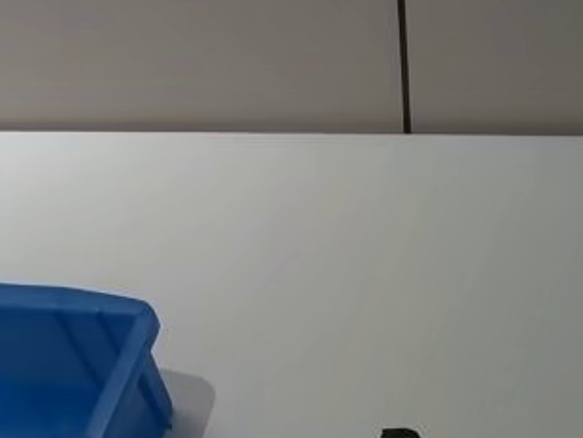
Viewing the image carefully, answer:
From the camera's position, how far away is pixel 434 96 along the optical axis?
509mm

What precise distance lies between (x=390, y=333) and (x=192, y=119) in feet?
0.793

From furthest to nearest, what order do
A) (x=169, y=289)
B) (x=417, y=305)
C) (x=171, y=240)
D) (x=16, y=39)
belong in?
(x=16, y=39) > (x=171, y=240) > (x=169, y=289) > (x=417, y=305)

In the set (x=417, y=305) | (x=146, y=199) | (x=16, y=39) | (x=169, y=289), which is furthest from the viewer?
(x=16, y=39)

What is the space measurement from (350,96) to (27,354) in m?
0.273

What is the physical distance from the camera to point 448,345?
39.3cm

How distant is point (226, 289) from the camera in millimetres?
438

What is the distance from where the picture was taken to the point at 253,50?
1.676 feet

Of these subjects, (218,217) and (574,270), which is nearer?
(574,270)

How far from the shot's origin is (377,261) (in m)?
0.439

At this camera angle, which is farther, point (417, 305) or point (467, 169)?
point (467, 169)

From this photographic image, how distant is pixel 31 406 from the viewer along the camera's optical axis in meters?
0.392

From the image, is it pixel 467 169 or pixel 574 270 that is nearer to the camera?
pixel 574 270

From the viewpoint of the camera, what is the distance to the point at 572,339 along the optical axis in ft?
1.267

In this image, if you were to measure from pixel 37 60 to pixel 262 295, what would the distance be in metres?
0.266

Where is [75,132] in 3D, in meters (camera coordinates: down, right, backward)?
(-0.068, -0.170, -0.585)

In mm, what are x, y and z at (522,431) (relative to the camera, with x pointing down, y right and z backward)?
(98, 105, -354)

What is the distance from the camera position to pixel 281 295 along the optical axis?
42.9 centimetres

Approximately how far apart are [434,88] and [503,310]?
16.6 centimetres

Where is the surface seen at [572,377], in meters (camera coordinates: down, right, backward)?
(0.076, 0.133, -0.371)

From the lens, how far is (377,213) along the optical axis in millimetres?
466

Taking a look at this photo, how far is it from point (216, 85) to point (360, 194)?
136 millimetres

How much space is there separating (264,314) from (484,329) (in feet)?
0.381
